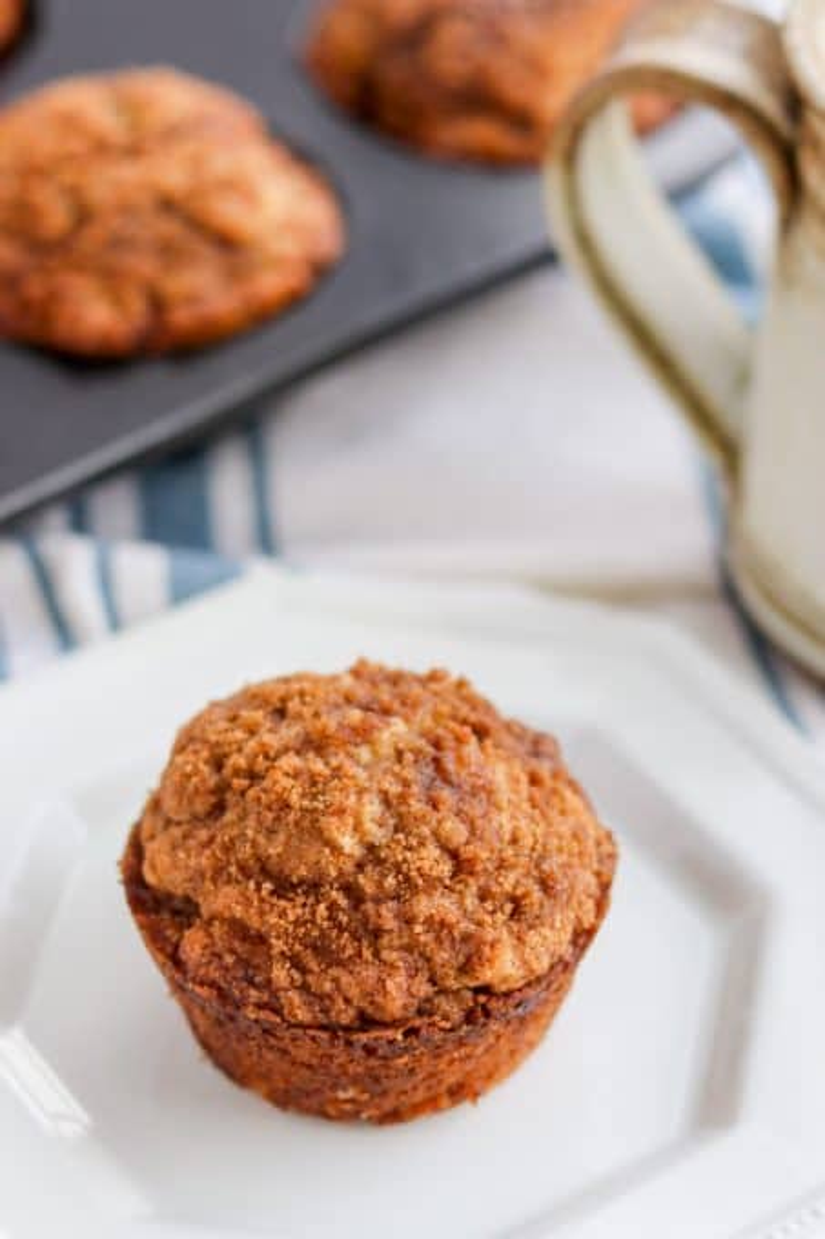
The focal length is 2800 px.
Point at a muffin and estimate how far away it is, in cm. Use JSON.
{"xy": [366, 888], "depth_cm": 41.0}
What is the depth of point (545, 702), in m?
0.493
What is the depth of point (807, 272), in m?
0.464
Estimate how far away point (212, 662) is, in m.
0.493
